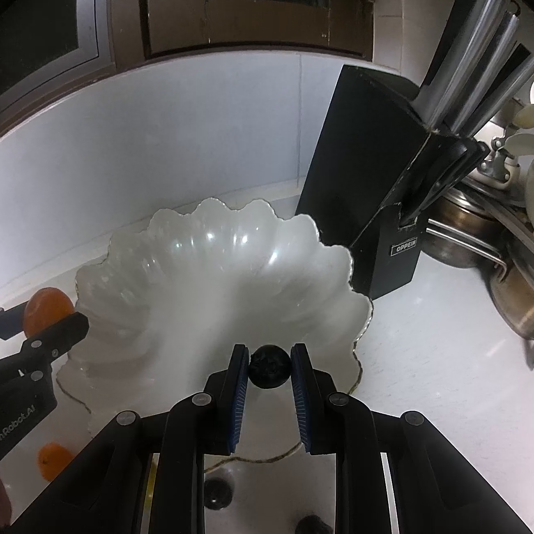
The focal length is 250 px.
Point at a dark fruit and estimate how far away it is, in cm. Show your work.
Position in the image: (268, 366)
Edge pixels: (269, 344), (269, 389)
Span in pixels = 389 - 344 = 45 px
Real span ≈ 2.1 cm
Depth = focal length · real span / span in pixels = 250 · 2.1 / 45 = 11.7 cm
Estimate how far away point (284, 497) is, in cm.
14.8
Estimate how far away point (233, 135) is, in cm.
26.6
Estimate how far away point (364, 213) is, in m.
0.213
